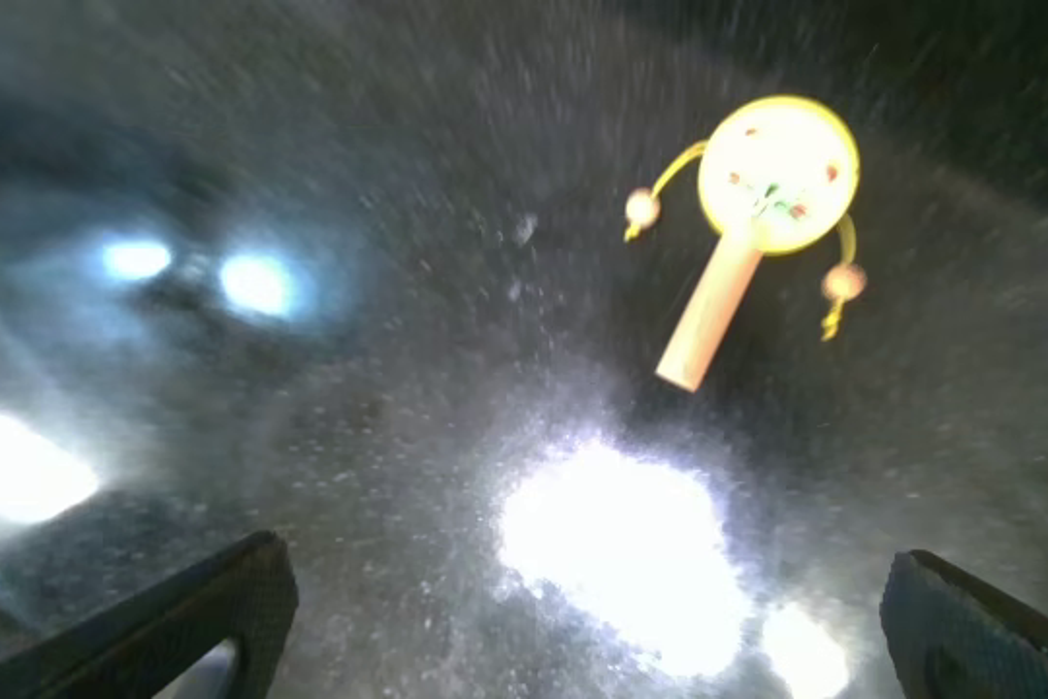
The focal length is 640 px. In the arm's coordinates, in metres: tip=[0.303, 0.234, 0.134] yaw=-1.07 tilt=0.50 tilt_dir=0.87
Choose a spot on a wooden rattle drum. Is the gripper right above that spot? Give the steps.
Wooden rattle drum: at (779, 166)
Going straight down, the gripper lands at: (669, 434)
Offset right in the image: about 0.033 m
Offset up in the image: about 0.088 m
Image right, in the arm's axes = (cos(yaw), sin(yaw)) = (cos(-1.07), sin(-1.07)) = (0.480, -0.877)
Image up, in the arm's axes = (-sin(yaw), cos(yaw)) = (0.877, 0.480)
Move = offset right * image right + offset up * image up = 0.033 * (0.480, -0.877) + 0.088 * (0.877, 0.480) = (0.093, 0.013) m
New position = tip + move = (0.303, 0.234) + (0.093, 0.013) = (0.396, 0.247) m
Distance to move = sqrt(0.093^2 + 0.013^2) = 0.094 m
Lined up (within 0.02 m)? 0.094 >= 0.02, so no
